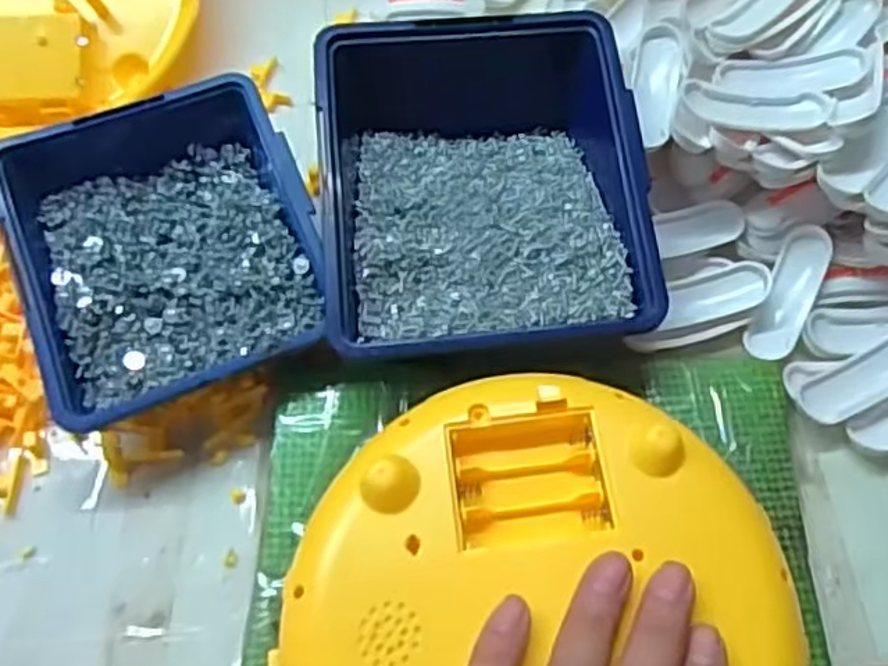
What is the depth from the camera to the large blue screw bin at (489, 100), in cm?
39.2
